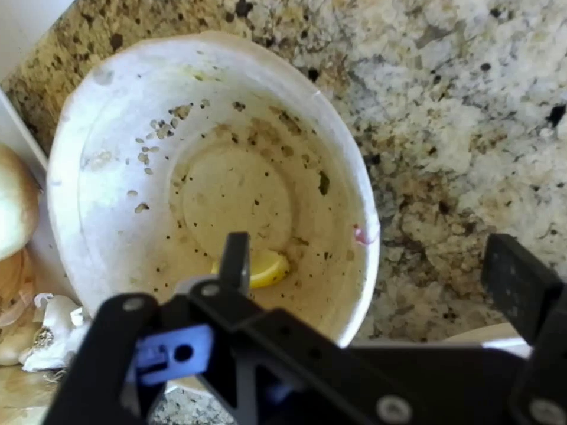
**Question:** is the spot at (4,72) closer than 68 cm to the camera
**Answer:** yes

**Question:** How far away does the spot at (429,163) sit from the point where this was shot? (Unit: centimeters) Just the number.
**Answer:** 24.0

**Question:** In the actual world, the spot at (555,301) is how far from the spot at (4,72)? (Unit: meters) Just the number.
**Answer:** 0.408

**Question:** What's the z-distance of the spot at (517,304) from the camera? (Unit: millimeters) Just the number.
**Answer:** 136

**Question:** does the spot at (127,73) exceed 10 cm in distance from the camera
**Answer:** yes

